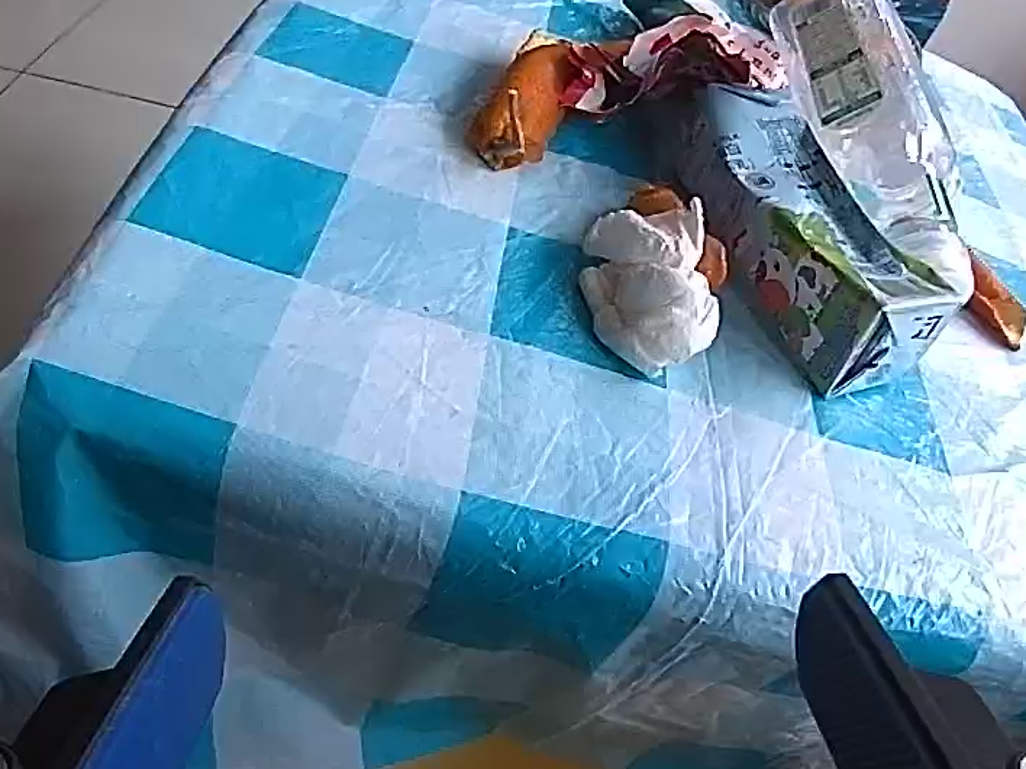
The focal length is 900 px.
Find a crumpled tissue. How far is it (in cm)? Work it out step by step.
Pixel: (647, 281)
Edge pixels: (585, 303), (712, 270)
Span in the image = sqrt((712 - 585)**2 + (303 - 270)**2) = 131 px
Physical span ~ 4.1 cm
Distance from the camera = focal length * physical span / span in the image = 900 * 4.1 / 131 = 28.2 cm
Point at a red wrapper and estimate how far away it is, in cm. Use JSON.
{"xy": [670, 58], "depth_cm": 31.9}
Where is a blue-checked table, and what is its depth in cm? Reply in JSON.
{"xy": [364, 400], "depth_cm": 22.2}
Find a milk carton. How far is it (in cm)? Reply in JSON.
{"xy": [816, 281], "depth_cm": 27.2}
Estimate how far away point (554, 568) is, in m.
0.21
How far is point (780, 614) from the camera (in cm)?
22.0
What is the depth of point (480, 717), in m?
0.30
